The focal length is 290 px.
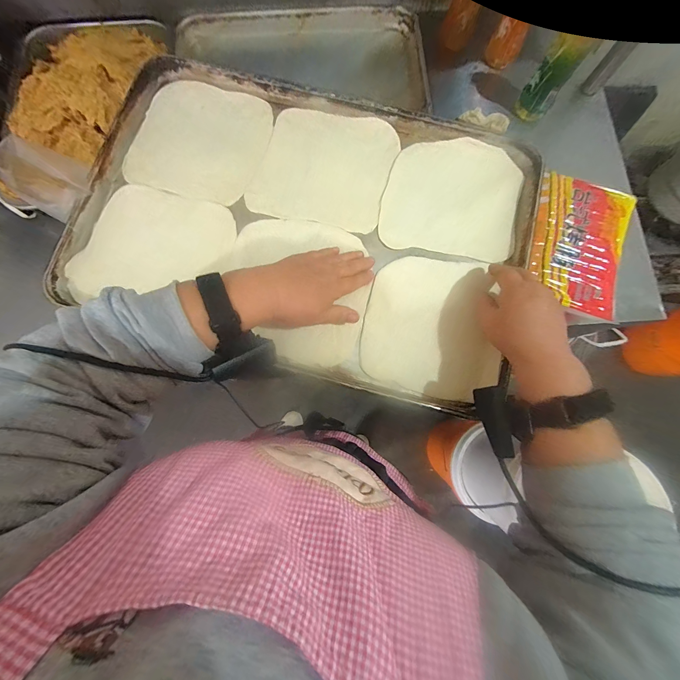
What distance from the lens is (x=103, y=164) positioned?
41.2cm

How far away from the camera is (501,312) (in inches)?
12.46

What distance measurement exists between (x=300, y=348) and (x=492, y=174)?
0.377 meters

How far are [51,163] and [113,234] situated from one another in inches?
3.98

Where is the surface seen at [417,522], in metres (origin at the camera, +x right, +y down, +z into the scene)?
(0.062, 0.146, 0.232)

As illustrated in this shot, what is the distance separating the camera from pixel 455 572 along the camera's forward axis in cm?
19.9

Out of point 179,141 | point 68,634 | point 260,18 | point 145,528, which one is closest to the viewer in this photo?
point 68,634

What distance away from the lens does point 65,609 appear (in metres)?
0.132

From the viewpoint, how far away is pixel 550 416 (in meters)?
0.268

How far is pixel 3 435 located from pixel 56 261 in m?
0.303

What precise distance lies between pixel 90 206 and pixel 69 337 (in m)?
0.281

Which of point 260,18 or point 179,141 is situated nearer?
point 179,141

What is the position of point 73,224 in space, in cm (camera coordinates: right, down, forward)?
(-35.6, -15.4, 38.8)

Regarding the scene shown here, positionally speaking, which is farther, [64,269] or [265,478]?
[64,269]

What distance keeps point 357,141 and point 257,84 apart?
17.7 centimetres

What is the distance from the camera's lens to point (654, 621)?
19.3cm

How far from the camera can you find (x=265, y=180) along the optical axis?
0.424 meters

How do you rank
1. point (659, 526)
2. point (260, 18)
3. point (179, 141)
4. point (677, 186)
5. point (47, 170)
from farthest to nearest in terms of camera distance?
point (677, 186), point (260, 18), point (179, 141), point (47, 170), point (659, 526)

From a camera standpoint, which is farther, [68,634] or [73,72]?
[73,72]

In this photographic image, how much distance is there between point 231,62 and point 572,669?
0.852 metres

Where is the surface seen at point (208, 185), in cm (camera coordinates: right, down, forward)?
(-18.9, -22.2, 41.8)

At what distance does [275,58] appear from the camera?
0.525 meters

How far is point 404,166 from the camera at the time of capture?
0.428m
